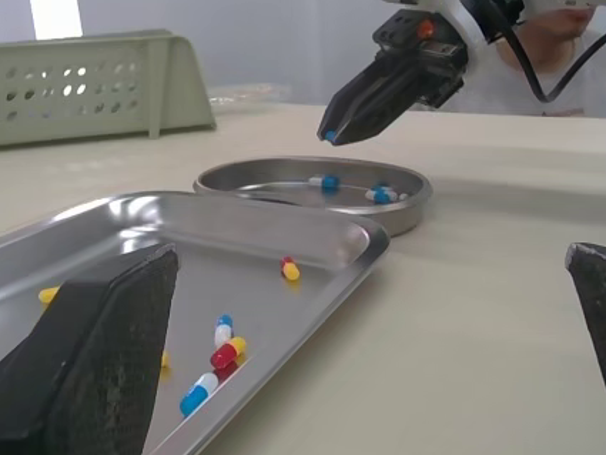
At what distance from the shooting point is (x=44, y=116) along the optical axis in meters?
0.640

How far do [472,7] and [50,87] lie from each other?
483 millimetres

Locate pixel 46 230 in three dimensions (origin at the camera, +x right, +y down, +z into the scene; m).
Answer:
(-0.154, 0.002, 0.345)

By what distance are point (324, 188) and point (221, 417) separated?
0.282 meters

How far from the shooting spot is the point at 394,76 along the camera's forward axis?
359mm

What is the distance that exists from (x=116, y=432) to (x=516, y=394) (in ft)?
0.576

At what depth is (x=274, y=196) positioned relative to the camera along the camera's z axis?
17.41 inches

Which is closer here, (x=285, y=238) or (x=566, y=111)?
(x=285, y=238)

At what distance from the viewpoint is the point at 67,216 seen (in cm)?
36.2

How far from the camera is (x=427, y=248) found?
33.5 centimetres

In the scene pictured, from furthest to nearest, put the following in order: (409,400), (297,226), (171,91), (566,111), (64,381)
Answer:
(566,111)
(171,91)
(297,226)
(409,400)
(64,381)

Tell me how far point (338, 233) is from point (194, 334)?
0.101 m

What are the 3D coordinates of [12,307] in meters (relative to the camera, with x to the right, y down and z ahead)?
(-0.151, 0.042, 0.299)

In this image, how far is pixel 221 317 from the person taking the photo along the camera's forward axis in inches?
10.60

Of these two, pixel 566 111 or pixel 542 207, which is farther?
pixel 566 111

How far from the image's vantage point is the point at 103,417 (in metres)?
0.070

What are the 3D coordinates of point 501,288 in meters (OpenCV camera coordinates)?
(0.103, 0.032, 0.286)

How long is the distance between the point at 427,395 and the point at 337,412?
1.39 inches

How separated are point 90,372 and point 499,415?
0.561 ft

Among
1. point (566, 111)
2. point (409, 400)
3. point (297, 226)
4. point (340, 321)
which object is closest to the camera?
point (409, 400)

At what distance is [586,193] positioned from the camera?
41.5 centimetres

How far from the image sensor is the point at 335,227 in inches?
12.56

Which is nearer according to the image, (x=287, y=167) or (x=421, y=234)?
(x=421, y=234)
